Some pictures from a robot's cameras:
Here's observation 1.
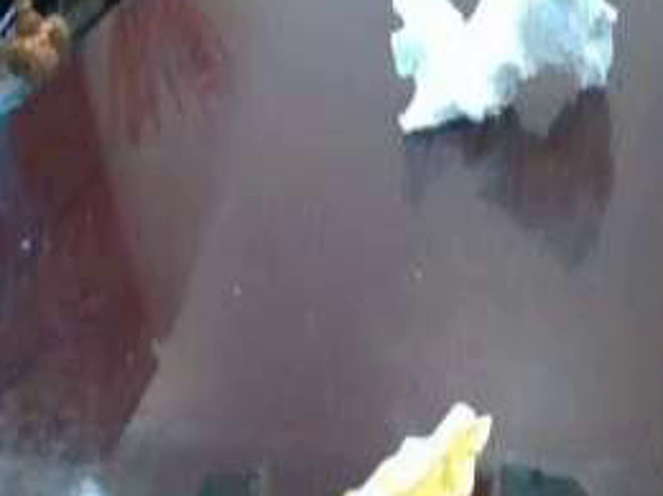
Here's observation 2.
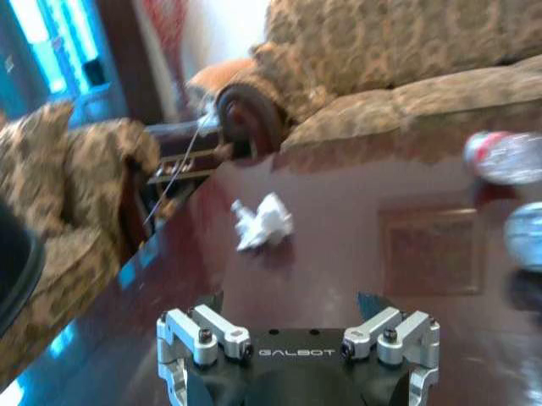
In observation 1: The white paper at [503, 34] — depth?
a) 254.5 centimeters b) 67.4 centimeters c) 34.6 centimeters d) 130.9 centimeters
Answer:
c)
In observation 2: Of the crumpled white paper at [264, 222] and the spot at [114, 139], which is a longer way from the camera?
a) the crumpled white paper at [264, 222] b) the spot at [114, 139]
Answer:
b)
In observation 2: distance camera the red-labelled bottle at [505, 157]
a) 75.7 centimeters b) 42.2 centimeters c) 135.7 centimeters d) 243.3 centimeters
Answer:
b)
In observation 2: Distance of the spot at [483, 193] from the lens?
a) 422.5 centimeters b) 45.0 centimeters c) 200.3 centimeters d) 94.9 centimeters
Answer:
b)
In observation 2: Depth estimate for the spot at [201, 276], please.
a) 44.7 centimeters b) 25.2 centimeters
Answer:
a)
